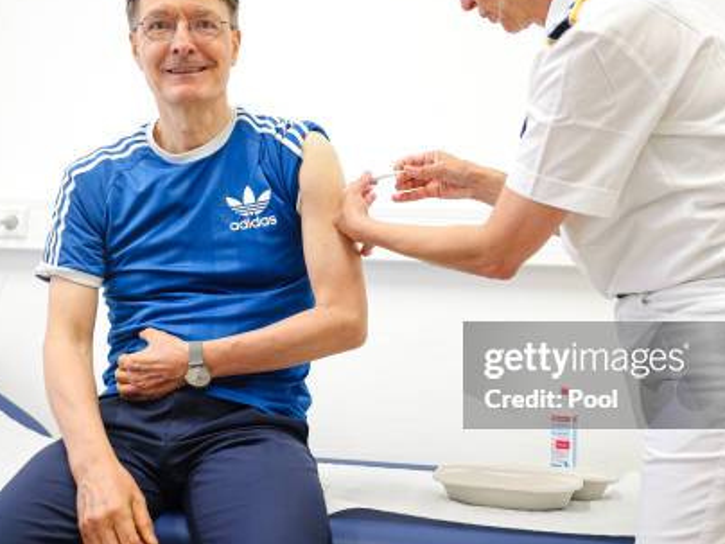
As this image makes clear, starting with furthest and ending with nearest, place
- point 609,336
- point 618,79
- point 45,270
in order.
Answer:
point 609,336 → point 45,270 → point 618,79

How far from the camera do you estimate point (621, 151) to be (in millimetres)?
933

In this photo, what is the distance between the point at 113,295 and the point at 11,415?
0.91m

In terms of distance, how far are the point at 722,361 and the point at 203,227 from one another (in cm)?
81

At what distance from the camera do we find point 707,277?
95 cm

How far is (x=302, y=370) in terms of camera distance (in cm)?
138

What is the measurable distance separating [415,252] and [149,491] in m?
0.55

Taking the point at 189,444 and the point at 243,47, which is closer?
the point at 189,444

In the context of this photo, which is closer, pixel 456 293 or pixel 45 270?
pixel 45 270

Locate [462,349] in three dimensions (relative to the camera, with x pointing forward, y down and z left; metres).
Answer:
(2.11, 0.21, -0.27)

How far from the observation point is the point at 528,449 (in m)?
2.07

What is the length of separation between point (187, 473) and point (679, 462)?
0.70 meters

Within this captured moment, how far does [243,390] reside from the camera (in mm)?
1278

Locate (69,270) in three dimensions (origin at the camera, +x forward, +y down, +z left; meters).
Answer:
(1.32, 0.00, 0.49)

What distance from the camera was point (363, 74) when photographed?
2198mm

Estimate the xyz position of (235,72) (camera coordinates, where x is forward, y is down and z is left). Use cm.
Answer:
(227, -58, 37)

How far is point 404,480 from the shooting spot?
1.64 meters

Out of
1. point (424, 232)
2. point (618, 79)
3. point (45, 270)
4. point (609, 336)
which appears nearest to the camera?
point (618, 79)

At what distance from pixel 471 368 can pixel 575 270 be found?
1.26ft

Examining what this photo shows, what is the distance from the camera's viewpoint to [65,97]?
2353 mm

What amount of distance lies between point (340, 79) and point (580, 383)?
3.46 feet

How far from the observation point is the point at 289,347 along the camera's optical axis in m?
1.23
